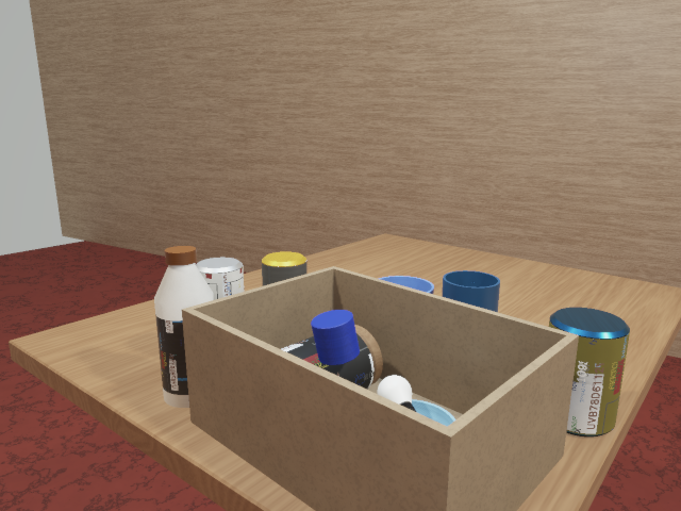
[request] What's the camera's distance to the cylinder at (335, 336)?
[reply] approximately 48.1cm
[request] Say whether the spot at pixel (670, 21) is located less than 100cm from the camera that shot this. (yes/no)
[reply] no
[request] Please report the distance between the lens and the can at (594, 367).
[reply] approximately 47.9cm
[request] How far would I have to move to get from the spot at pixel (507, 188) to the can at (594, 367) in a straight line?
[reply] approximately 244.9cm
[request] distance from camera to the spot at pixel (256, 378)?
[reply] approximately 44.1cm
